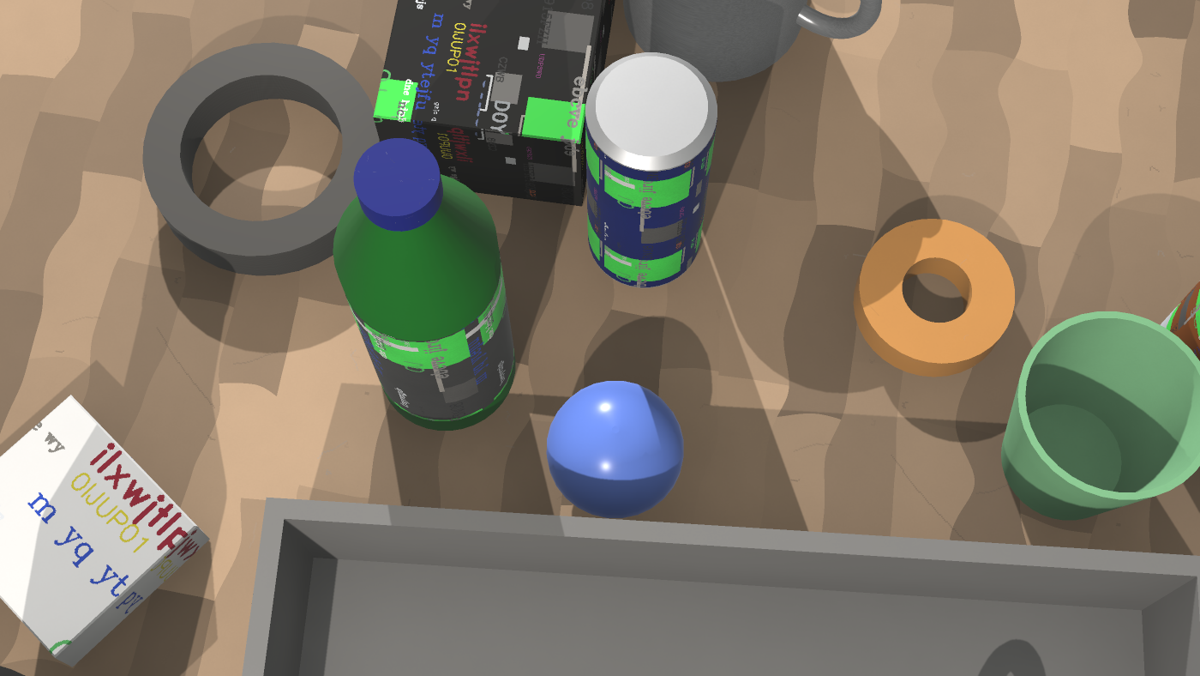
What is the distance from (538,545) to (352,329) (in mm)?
156

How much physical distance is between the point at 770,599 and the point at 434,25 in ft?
0.973

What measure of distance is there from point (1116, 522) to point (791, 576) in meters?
0.154

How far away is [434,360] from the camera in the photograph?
0.666m

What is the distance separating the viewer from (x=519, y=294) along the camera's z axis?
780 millimetres

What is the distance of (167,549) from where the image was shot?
71.2cm

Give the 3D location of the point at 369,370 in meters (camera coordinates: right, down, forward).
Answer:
(-0.106, 0.015, 0.767)

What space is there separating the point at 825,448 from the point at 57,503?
0.339 meters

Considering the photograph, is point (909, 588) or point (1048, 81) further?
point (1048, 81)

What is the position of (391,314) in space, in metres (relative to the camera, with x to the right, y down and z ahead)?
(-0.078, -0.009, 0.623)

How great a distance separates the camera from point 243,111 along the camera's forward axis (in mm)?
812

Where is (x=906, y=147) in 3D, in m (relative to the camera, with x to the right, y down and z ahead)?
(0.148, -0.092, 0.805)

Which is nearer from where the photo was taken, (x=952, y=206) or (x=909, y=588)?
(x=909, y=588)

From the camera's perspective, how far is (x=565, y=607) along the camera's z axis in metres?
0.726

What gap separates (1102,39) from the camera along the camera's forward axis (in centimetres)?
82.5

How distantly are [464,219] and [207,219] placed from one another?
202 millimetres

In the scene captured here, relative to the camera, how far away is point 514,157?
2.474ft

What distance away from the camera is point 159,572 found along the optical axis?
720 millimetres

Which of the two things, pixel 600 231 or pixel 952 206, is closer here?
pixel 600 231

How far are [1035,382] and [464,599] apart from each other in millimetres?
266

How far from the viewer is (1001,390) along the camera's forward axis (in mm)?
763
